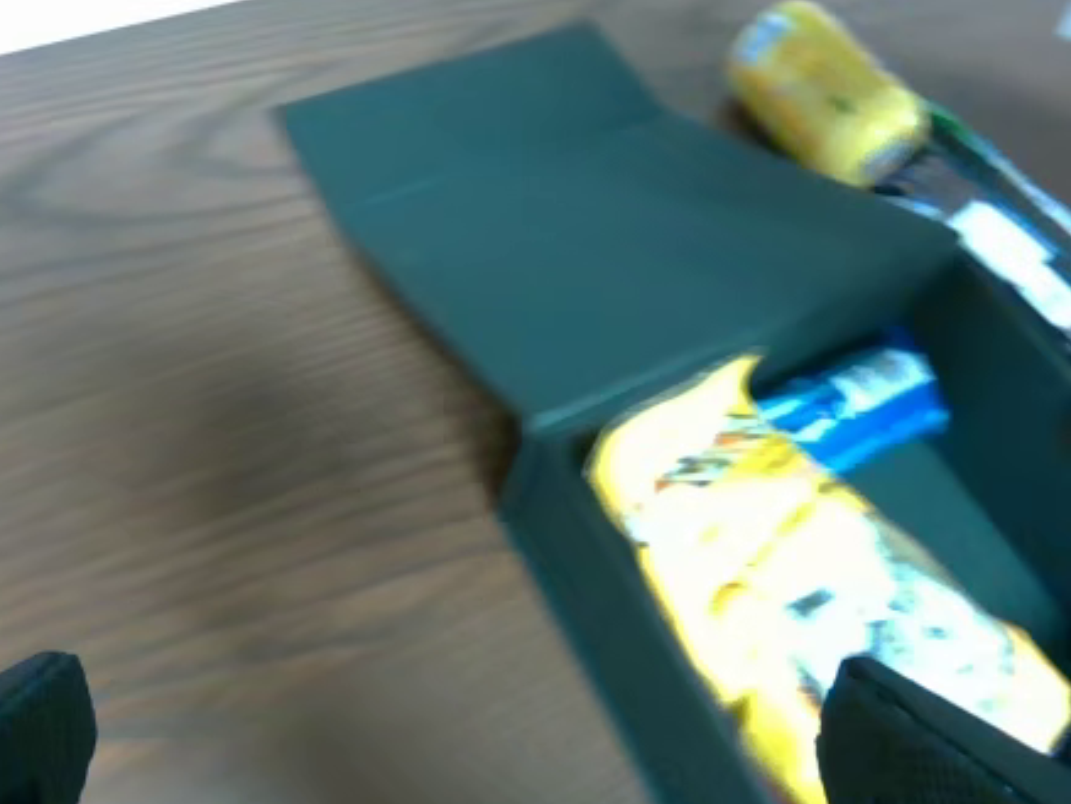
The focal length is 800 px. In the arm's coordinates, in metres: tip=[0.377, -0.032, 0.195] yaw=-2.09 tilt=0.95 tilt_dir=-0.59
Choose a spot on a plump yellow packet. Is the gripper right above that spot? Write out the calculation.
Plump yellow packet: at (795, 584)
Going straight down, the gripper lands at: (383, 789)
Offset right in the picture ≈ 0.124 m
Offset up in the picture ≈ 0.057 m
Picture right, in the arm's axes = (cos(yaw), sin(yaw)) = (cos(-2.09), sin(-2.09)) = (-0.496, -0.868)
Picture up, in the arm's axes = (-sin(yaw), cos(yaw)) = (0.868, -0.496)
Move = offset right × picture right + offset up × picture up = 0.124 × (-0.496, -0.868) + 0.057 × (0.868, -0.496) = (-0.012, -0.136) m
Goal = tip + move = (0.377, -0.032) + (-0.012, -0.136) = (0.365, -0.168) m
Distance to move = √((-0.012)² + (-0.136)²) = 0.137 m
Lined up (within 0.02 m)? 0.137 ≥ 0.02, so no
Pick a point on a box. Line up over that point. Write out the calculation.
Box: at (604, 246)
Going straight down, the gripper lands at: (383, 789)
Offset right in the picture ≈ 0.080 m
Offset up in the picture ≈ 0.205 m
Picture right, in the arm's axes = (cos(yaw), sin(yaw)) = (cos(-2.09), sin(-2.09)) = (-0.496, -0.868)
Picture up, in the arm's axes = (-sin(yaw), cos(yaw)) = (0.868, -0.496)
Move = offset right × picture right + offset up × picture up = 0.080 × (-0.496, -0.868) + 0.205 × (0.868, -0.496) = (0.138, -0.171) m
Goal = tip + move = (0.377, -0.032) + (0.138, -0.171) = (0.515, -0.203) m
Distance to move = √(0.138² + (-0.171)²) = 0.220 m
Lined up to begin with (within 0.02 m)? 0.220 ≥ 0.02, so no
